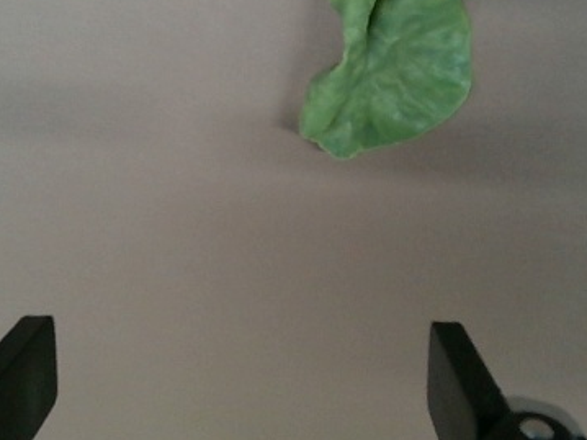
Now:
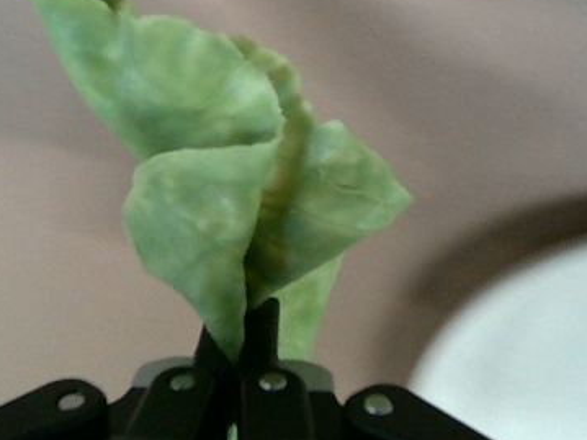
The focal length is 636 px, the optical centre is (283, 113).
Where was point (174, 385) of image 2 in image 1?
on the gripper
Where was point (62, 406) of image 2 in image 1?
on the gripper
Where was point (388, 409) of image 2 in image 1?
on the gripper
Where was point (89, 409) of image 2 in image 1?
on the gripper
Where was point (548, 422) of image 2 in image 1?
out of view
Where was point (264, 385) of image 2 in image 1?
on the gripper
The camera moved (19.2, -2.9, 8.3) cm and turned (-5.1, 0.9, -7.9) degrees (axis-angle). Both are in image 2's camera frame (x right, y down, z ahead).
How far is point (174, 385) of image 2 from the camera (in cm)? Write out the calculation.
Match in image 1: it moves with the camera, so can't triangulate
Depth by eye ≈ 11.7 cm
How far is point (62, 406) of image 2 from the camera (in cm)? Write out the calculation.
Match in image 1: it moves with the camera, so can't triangulate
Depth by eye ≈ 10.7 cm
